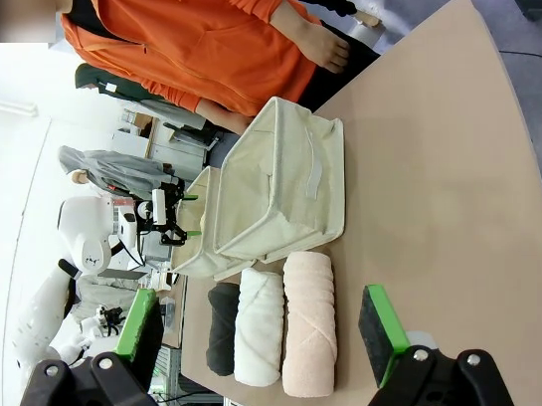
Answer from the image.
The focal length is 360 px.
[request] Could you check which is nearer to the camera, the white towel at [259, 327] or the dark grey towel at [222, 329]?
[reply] The white towel
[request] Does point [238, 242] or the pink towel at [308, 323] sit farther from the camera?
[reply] Point [238, 242]
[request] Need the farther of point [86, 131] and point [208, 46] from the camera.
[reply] Point [86, 131]
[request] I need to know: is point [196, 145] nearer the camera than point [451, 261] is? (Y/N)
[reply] N
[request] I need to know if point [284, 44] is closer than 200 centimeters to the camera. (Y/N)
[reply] Y
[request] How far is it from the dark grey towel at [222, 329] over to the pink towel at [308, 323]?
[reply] Roughly 32.6 centimeters
